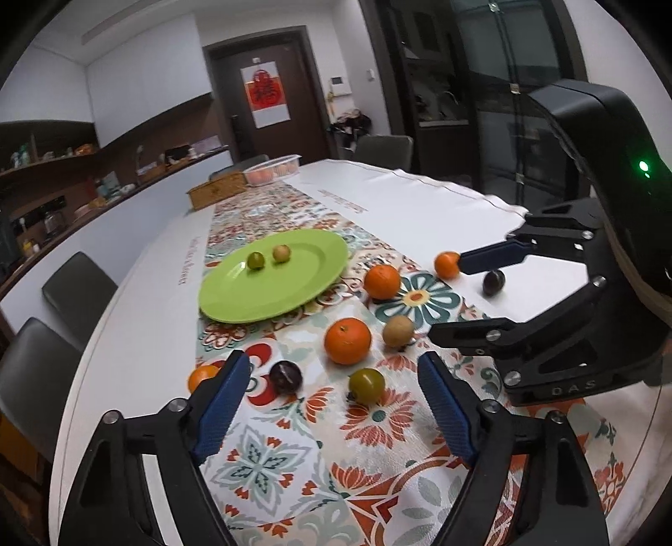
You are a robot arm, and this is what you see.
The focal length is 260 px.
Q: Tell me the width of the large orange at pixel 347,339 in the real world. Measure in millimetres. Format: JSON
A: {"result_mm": 39}
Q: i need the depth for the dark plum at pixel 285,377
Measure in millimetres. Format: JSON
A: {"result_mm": 194}
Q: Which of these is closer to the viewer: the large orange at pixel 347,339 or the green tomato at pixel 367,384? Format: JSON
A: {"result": "green tomato"}
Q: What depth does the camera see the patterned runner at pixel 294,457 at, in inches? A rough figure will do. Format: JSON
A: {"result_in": 6}
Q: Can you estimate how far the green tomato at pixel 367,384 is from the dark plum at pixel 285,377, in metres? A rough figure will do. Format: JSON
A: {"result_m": 0.07}
